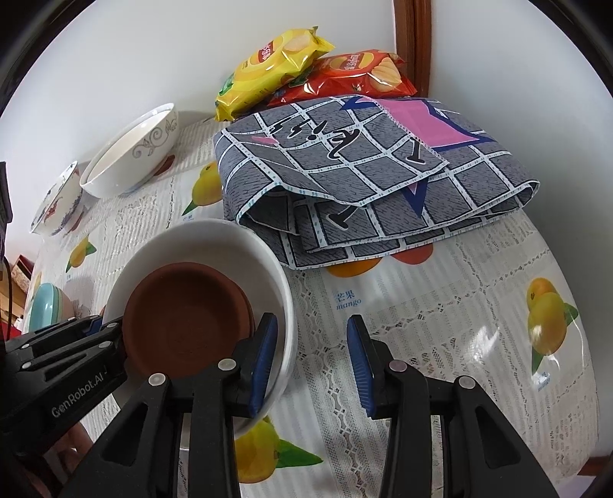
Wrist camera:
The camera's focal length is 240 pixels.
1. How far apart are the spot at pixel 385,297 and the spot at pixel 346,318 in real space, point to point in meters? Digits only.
0.029
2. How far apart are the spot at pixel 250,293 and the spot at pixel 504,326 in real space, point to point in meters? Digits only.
0.171
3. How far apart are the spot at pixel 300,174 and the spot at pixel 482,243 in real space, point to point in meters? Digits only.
0.151
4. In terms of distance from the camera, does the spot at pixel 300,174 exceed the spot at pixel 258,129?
Nope
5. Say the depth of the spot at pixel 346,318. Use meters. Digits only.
0.144
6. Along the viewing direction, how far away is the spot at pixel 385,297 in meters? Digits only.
0.147
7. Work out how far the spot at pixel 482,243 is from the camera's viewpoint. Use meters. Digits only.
0.153
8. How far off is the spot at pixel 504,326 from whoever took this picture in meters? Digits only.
0.121
